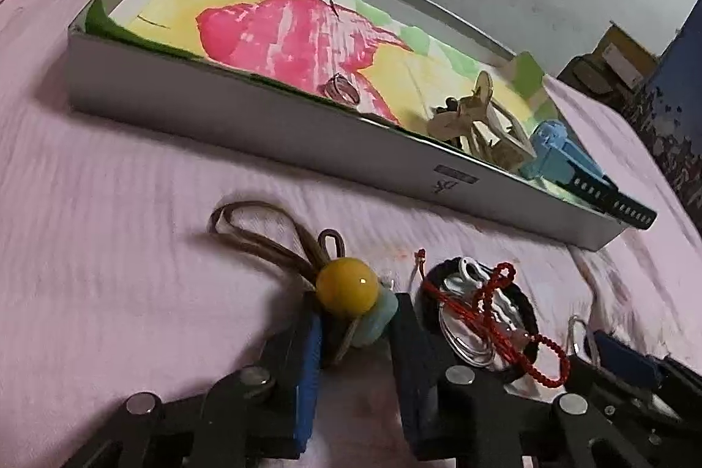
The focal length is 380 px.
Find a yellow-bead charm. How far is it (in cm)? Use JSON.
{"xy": [346, 283], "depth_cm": 10.0}
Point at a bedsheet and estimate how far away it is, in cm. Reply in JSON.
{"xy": [50, 275], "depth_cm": 7.5}
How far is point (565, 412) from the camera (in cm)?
6.1
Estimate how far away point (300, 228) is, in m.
0.13
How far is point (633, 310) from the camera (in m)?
0.21
